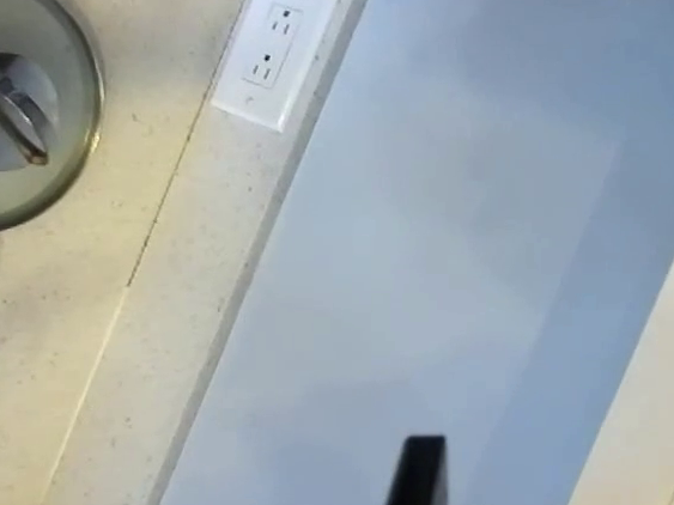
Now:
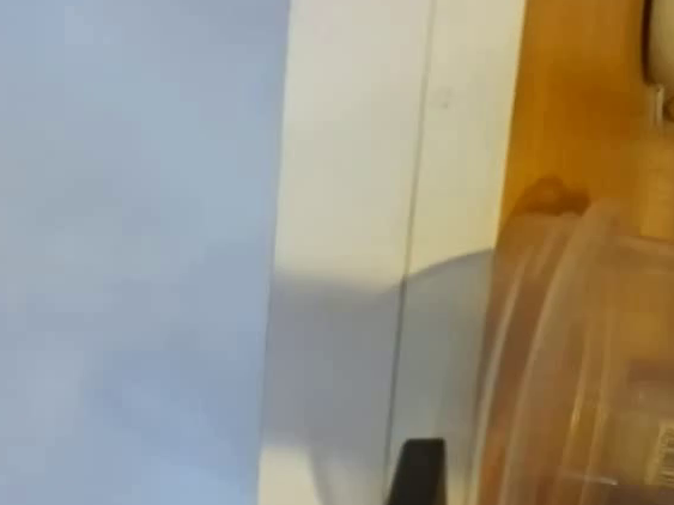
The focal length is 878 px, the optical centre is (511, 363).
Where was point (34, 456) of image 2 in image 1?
out of view
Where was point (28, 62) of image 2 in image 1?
[324, 249]
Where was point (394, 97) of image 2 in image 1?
[670, 458]
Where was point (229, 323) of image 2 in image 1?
hidden
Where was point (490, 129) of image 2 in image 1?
out of view
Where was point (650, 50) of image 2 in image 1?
out of view
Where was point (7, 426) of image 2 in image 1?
out of view
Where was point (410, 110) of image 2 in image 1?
out of view
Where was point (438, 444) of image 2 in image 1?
on the gripper
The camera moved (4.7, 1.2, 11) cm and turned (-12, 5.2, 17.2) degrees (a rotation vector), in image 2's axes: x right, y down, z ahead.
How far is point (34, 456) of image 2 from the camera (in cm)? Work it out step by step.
In image 1: out of view, so can't triangulate
Estimated depth ≈ 60.5 cm
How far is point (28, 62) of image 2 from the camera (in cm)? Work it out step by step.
In image 1: (324, 249)
Lens distortion: small
Corrected for the turn = (324, 249) rotated by (12, -5.2, -17.2) degrees = (173, 130)
Parallax in x = 173 - 28 = 145 px
Pixels from centre = 173 - 511 = -338 px
Depth = (focal length * move right - pixels from centre * move ahead) / parallax = (878 * 4.7 - (-338) * 11) / 145 = (4126.6 - (-3718)) / 145 = 7844.6 / 145 = 54.1 cm
